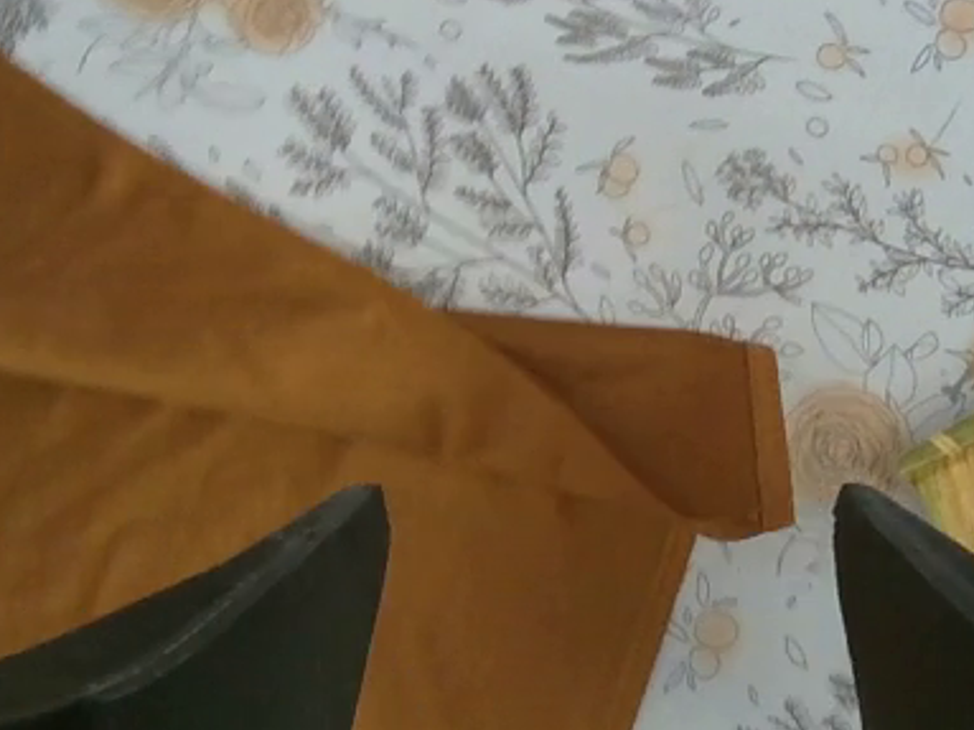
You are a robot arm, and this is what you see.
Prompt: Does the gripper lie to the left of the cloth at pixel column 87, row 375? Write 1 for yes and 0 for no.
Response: 0

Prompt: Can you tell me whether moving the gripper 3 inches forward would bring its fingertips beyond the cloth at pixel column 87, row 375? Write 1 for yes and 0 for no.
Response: 0

